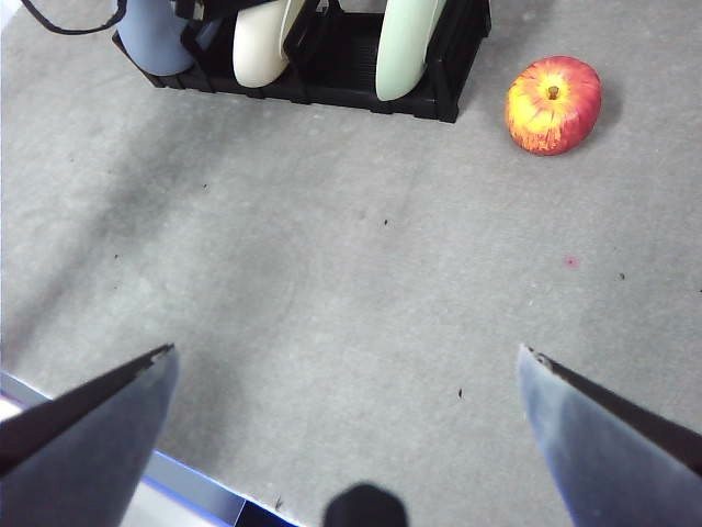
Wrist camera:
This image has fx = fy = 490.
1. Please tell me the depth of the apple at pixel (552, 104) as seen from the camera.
About 37.5 cm.
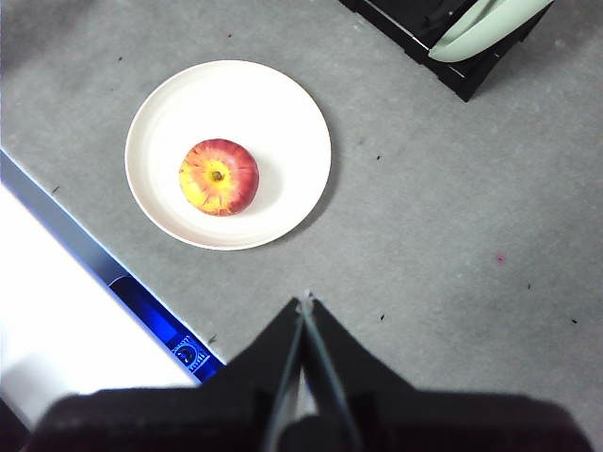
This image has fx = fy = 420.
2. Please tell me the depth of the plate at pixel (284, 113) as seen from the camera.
About 44.6 cm.
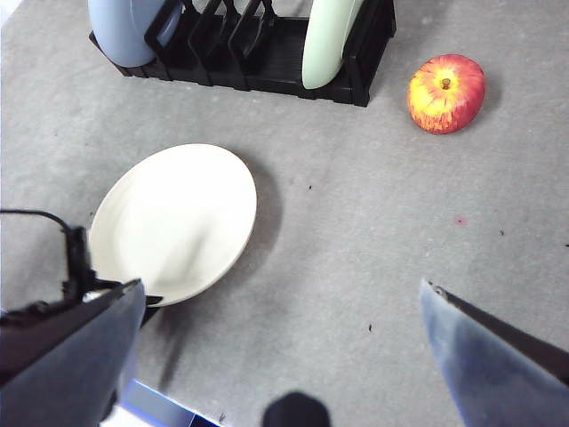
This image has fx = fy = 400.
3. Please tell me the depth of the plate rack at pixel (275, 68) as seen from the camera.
About 52.7 cm.
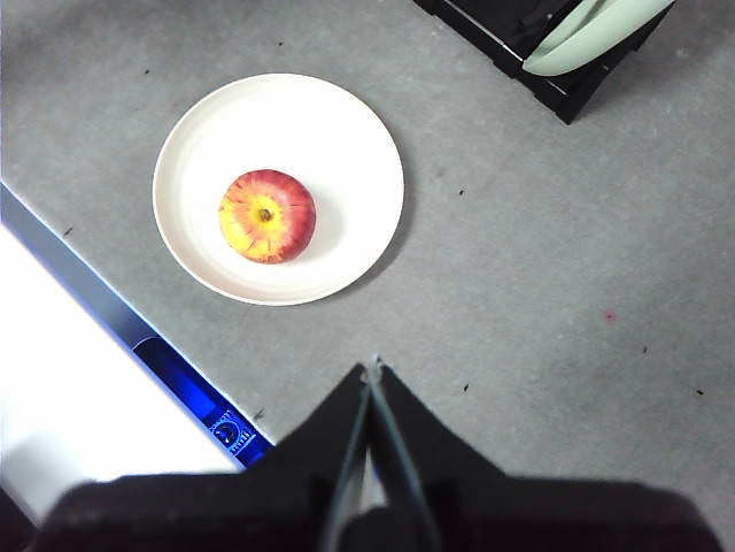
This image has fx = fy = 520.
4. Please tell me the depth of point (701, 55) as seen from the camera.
About 48.4 cm.
